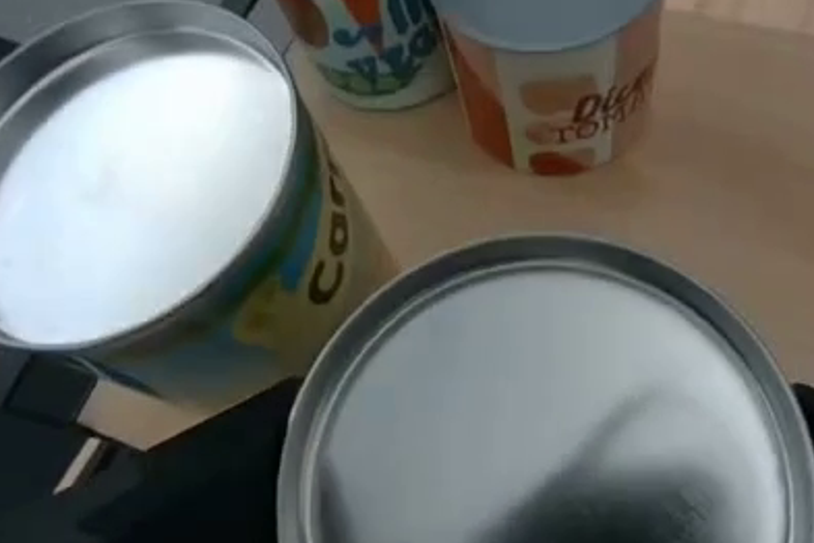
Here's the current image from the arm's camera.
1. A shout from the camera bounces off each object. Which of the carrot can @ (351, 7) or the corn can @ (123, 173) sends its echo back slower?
the carrot can
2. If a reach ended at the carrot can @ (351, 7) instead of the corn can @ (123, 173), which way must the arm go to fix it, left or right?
left
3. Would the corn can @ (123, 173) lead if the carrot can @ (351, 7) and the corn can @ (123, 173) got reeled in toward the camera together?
yes
